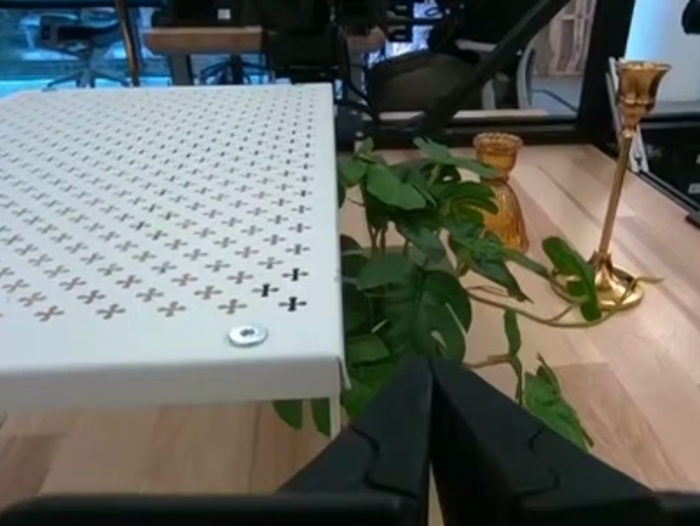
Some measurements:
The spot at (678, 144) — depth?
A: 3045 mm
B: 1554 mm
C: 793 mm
C
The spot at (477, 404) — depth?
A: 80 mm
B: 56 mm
A
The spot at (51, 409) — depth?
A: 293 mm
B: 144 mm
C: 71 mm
B
